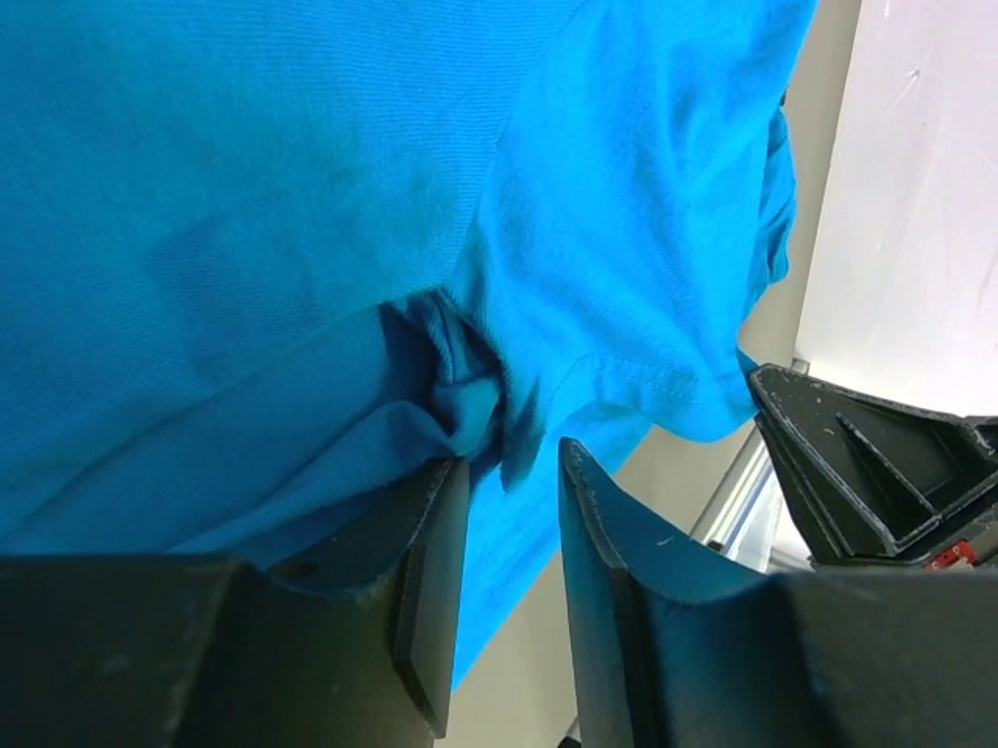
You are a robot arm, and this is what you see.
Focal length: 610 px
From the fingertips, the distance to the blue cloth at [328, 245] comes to 0.07 metres.
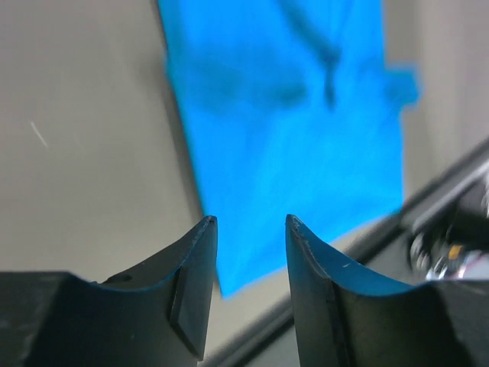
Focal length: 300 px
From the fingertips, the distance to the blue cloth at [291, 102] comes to 0.14 metres.
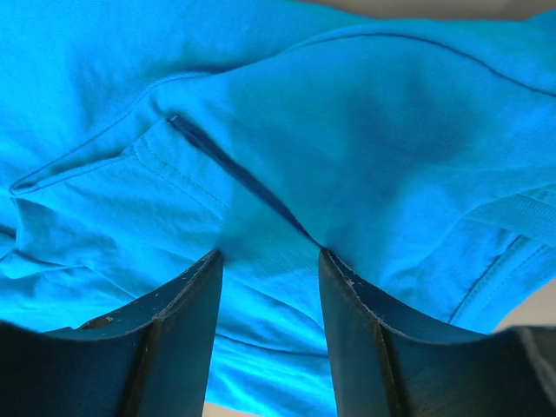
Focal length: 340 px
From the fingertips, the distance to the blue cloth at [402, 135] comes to 0.08 metres.
